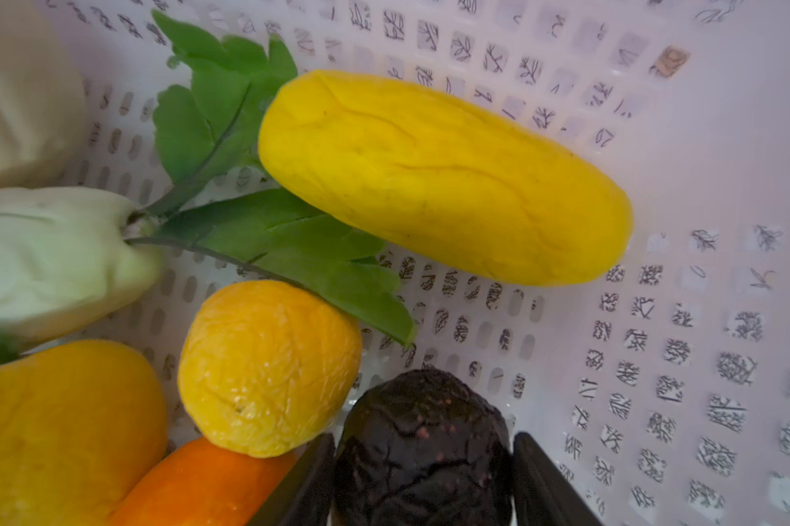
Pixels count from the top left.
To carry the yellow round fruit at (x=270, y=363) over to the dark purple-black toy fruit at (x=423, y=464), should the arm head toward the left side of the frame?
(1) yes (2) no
2
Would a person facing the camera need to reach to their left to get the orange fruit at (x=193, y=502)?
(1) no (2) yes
1
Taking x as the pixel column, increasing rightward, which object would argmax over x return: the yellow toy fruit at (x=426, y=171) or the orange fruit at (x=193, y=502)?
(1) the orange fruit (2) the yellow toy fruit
2
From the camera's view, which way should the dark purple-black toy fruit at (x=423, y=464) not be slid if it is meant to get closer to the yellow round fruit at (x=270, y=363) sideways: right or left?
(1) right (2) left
1
